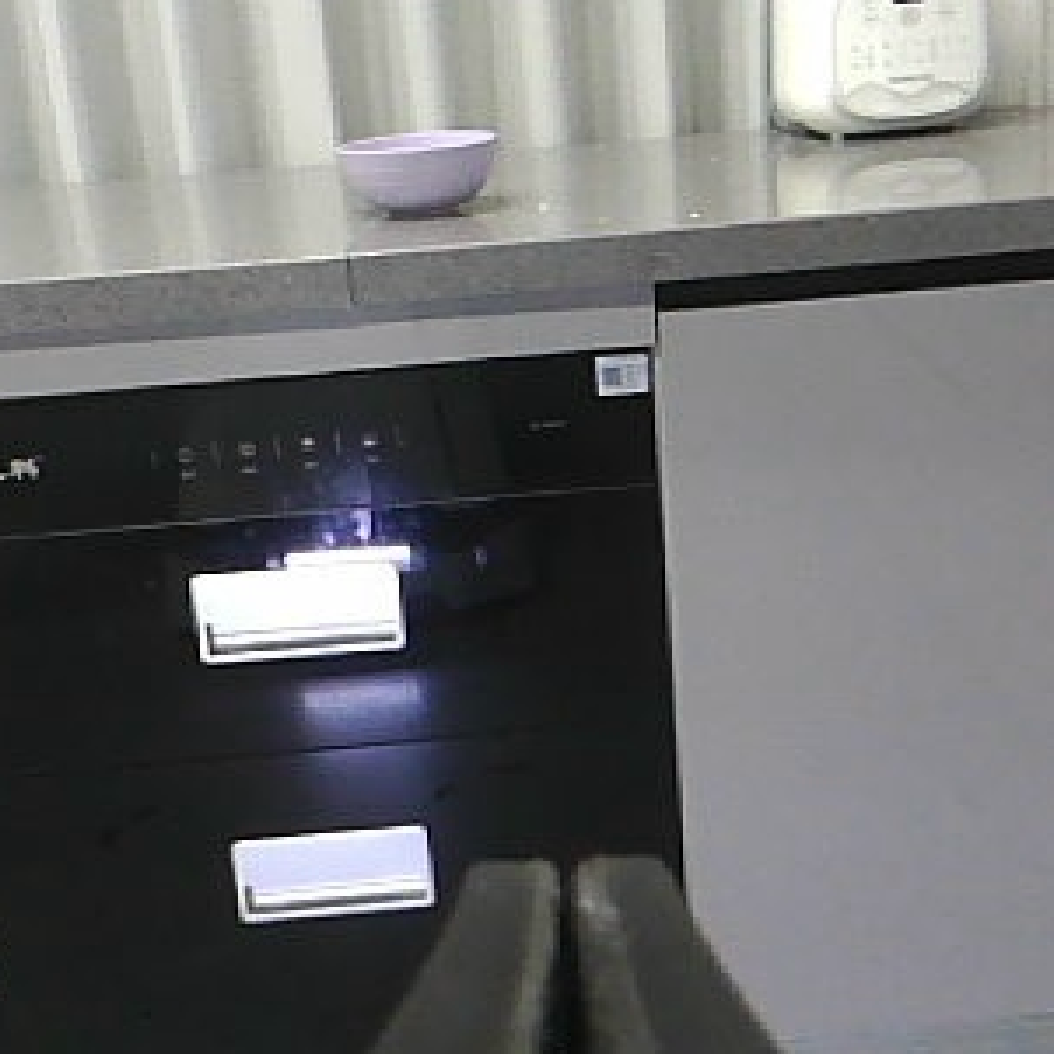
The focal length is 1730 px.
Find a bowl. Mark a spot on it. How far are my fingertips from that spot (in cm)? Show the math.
Where the fingertips would meet: at (571, 987), depth ≈ 12.0 cm
Bowl: at (411, 173), depth ≈ 140.5 cm
Ahead = object depth − fingertip depth = 140.5 − 12.0 = 128.5 cm
Right of the fingertips ≈ -12.8 cm
Down from the fingertips ≈ -33.9 cm
Distance = √(ahead² + right² + down²) = √(128.5² + (-12.8)² + (-33.9)²) = 133.5 cm
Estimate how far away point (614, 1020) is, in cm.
9.4
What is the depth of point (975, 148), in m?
1.575
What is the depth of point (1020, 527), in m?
1.392
